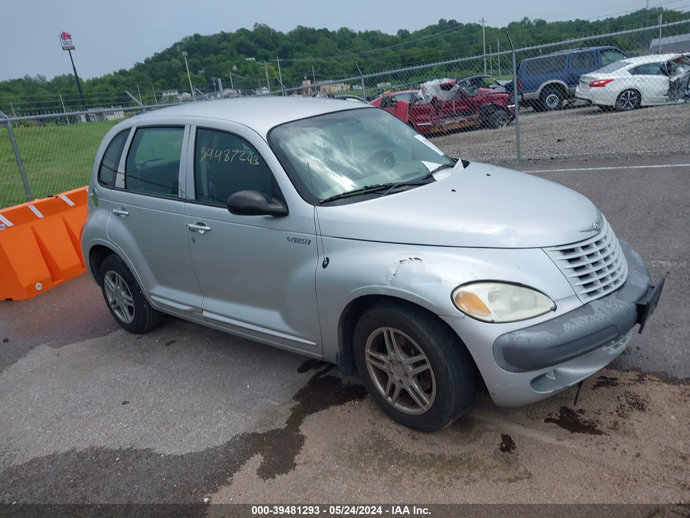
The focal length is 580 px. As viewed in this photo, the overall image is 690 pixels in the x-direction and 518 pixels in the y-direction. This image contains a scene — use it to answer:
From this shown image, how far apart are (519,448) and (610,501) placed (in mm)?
546

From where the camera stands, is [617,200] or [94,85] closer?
[617,200]

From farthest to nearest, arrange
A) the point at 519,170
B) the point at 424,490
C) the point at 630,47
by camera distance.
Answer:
the point at 630,47 → the point at 519,170 → the point at 424,490

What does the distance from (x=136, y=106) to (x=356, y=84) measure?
17.1 ft

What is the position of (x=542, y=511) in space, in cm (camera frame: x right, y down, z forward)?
(90, 116, 267)

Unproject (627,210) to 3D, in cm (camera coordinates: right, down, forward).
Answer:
(332, -57, 686)

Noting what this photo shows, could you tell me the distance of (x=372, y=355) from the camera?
338 centimetres

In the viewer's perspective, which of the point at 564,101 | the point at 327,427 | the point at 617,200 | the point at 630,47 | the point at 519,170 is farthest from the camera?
the point at 564,101

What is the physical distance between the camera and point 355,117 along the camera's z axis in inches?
171

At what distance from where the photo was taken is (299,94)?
1706 cm

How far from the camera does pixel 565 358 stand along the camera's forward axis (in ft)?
9.36

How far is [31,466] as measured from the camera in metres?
3.55

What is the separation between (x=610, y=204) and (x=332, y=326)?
511 centimetres

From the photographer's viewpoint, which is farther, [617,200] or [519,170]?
[519,170]

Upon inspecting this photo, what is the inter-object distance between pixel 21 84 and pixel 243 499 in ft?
70.3

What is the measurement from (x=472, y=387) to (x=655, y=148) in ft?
28.4

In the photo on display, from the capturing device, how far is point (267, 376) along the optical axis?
14.0ft

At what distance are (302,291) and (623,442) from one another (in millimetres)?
1959

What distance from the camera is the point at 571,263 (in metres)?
3.05

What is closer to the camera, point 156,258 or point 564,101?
point 156,258

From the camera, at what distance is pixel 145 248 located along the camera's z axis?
465 centimetres

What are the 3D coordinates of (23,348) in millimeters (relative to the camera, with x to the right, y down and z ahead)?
(-2958, 822, 5363)

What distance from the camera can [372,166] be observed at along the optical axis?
389 cm
